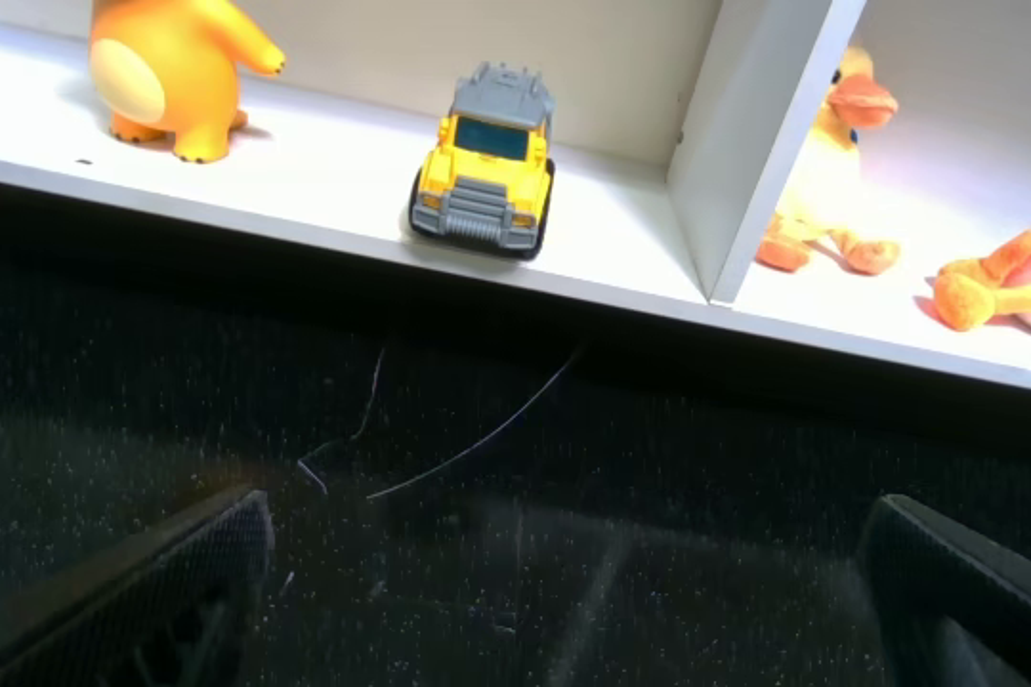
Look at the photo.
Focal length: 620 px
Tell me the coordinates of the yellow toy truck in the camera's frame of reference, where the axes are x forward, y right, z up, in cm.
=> 26.1, -2.0, 6.4
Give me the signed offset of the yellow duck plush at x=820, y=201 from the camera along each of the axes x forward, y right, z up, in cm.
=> 35.3, 16.7, 8.2
